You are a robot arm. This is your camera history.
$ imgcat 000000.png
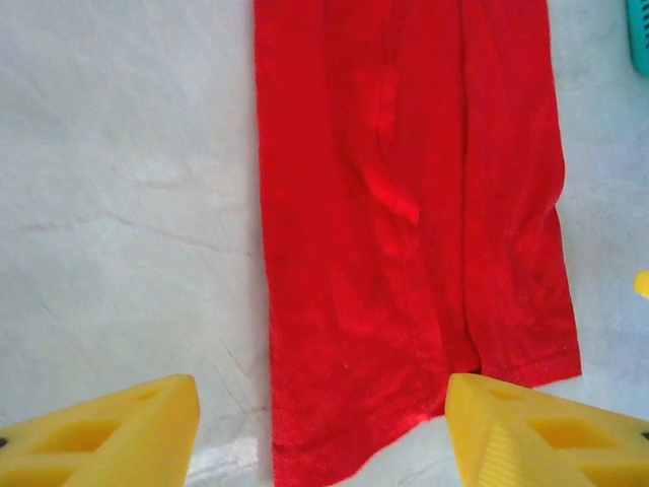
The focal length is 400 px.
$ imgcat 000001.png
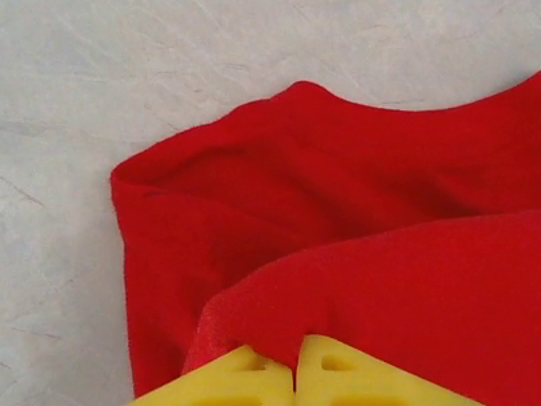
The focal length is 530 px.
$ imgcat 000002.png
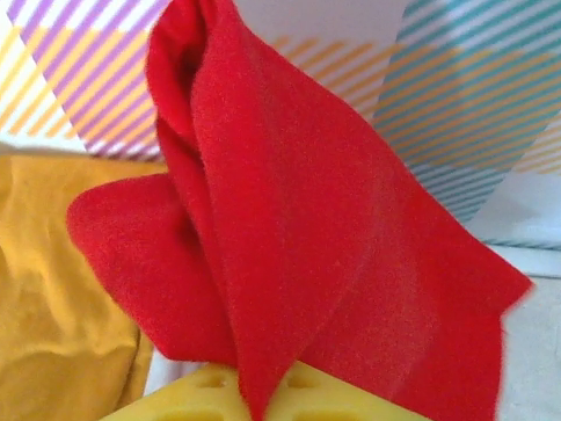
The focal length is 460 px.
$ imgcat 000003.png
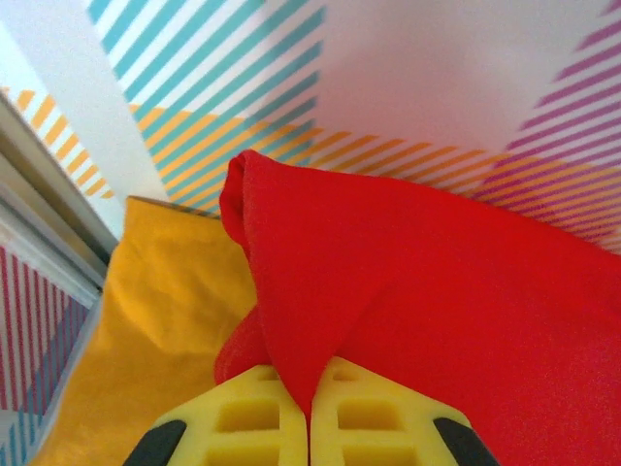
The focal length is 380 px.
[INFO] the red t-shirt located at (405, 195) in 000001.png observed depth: 8.9 inches
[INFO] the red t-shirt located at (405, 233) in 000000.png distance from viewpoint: 8.6 inches
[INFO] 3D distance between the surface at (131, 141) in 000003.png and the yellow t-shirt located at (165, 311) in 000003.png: 4.0 inches
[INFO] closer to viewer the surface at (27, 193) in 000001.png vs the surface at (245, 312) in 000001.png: The surface at (245, 312) in 000001.png
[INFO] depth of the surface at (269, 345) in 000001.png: 3.3 inches
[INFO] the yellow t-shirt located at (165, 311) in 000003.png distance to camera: 9.1 inches
